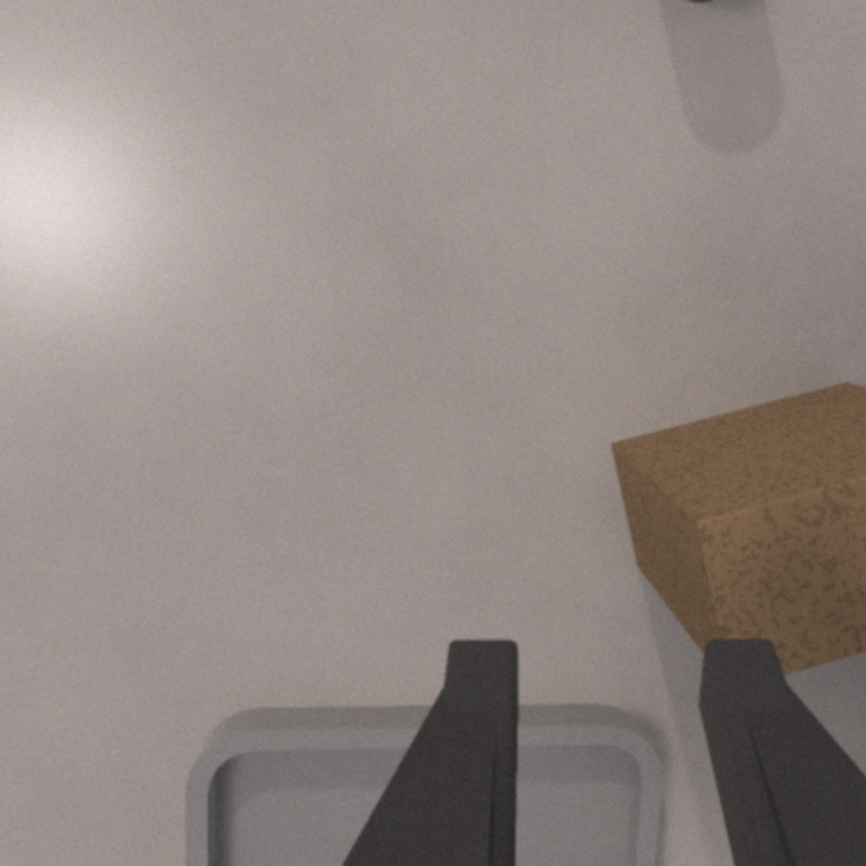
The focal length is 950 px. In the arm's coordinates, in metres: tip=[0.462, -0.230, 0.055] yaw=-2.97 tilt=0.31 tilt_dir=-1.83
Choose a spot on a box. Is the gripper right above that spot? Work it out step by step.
Box: pixel (832, 522)
Where the gripper would land: (496, 444)
Gap right in the picture ≈ 0.062 m
Gap up in the picture ≈ -0.001 m
Picture right, in the arm's axes = (cos(yaw), sin(yaw)) = (cos(-2.97), sin(-2.97)) = (-0.985, -0.171)
Picture up, in the arm's axes = (-sin(yaw), cos(yaw)) = (0.171, -0.985)
Move = gap right * picture right + gap up * picture up = 0.062 * (-0.985, -0.171) + (-0.001) * (0.171, -0.985) = (-0.061, -0.010) m
Target = tip + move = (0.462, -0.230) + (-0.061, -0.010) = (0.401, -0.240) m
Distance to move = sqrt((-0.061)^2 + (-0.010)^2) = 0.062 m
Lined up (within 0.02 m)? 0.062 >= 0.02, so no
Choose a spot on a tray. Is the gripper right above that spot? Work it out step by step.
Tray: pixel (349, 755)
Where the gripper would land: (496, 444)
Gap right in the picture ≈ -0.043 m
Gap up in the picture ≈ -0.090 m
Picture right, in the arm's axes = (cos(yaw), sin(yaw)) = (cos(-2.97), sin(-2.97)) = (-0.985, -0.171)
Picture up, in the arm's axes = (-sin(yaw), cos(yaw)) = (0.171, -0.985)
Move = gap right * picture right + gap up * picture up = -0.043 * (-0.985, -0.171) + (-0.090) * (0.171, -0.985) = (0.027, 0.096) m
Target = tip + move = (0.462, -0.230) + (0.027, 0.096) = (0.489, -0.134) m
Distance to move = sqrt(0.027^2 + 0.096^2) = 0.100 m
Lined up (within 0.02 m)? 0.100 >= 0.02, so no
